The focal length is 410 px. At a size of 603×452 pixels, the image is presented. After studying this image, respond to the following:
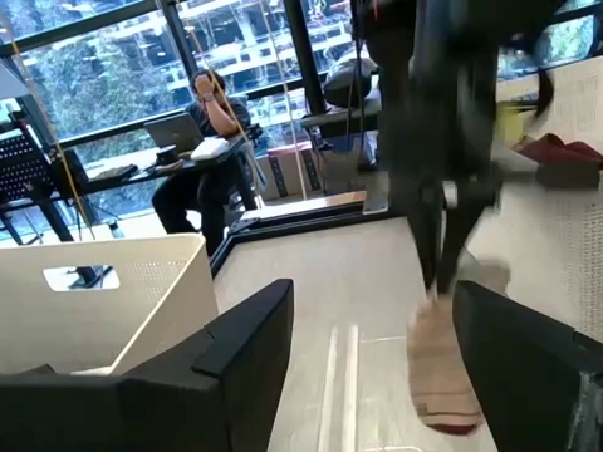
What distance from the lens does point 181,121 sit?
228.6cm

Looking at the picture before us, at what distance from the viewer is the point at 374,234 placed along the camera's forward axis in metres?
0.73

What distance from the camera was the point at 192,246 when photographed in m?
0.37

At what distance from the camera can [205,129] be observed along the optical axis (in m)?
2.48

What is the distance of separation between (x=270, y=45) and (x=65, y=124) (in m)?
1.87

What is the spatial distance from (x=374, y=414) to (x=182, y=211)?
2.40 meters

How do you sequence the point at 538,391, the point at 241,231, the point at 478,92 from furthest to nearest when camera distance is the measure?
the point at 241,231
the point at 478,92
the point at 538,391

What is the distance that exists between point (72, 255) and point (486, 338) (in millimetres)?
421

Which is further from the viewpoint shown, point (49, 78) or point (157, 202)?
point (49, 78)

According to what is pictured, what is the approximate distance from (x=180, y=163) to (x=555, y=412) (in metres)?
2.19

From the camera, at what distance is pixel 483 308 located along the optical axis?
0.277 feet

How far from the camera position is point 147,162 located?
2.33 m

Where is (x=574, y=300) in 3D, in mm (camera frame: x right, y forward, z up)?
(229, 323, -63)

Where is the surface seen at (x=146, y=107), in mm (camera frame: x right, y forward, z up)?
(-1290, 3503, 992)

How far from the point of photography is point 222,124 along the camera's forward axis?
2.47 metres

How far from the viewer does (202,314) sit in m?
0.35

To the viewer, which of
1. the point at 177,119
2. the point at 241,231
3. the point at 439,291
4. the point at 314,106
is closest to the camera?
the point at 439,291

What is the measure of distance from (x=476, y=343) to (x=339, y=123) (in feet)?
3.45

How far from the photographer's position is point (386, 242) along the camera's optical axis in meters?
0.69

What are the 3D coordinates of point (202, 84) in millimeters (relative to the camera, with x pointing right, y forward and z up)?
(-595, 2530, 860)

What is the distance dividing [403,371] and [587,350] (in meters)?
0.40

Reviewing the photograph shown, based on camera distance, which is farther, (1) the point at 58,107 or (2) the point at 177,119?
(1) the point at 58,107

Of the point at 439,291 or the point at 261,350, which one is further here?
the point at 439,291
